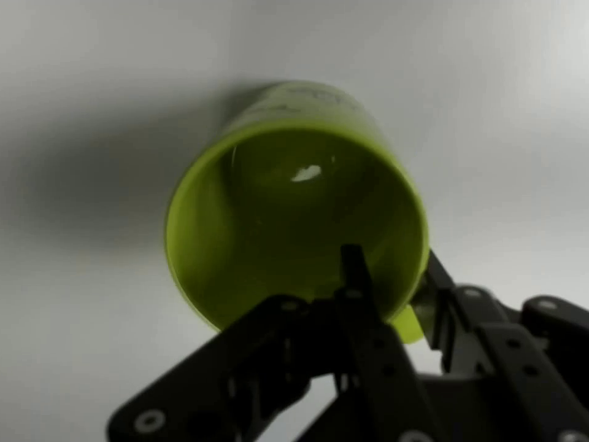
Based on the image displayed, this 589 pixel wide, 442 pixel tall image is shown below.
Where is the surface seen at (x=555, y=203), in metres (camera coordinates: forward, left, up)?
(0.234, -0.138, 0.009)

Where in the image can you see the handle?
(409, 325)

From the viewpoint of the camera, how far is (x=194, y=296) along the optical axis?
14.0cm

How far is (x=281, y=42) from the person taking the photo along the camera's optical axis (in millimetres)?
208

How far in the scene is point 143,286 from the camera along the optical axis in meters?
0.27

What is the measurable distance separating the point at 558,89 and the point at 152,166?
0.20 metres

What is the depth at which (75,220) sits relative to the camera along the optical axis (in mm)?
253

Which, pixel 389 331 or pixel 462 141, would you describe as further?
pixel 462 141

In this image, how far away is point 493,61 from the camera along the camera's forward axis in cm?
20.6

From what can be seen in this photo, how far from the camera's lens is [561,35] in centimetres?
20.0

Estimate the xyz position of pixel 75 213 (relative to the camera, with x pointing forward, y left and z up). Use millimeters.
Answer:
(251, 120, 4)

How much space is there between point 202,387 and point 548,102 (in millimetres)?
206

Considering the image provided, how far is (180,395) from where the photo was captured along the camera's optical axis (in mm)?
89

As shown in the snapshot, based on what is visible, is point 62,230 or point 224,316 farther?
point 62,230

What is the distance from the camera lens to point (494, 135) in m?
0.22

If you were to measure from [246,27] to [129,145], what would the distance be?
8.4cm

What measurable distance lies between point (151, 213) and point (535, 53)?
207 mm

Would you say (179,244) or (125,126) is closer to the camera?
(179,244)
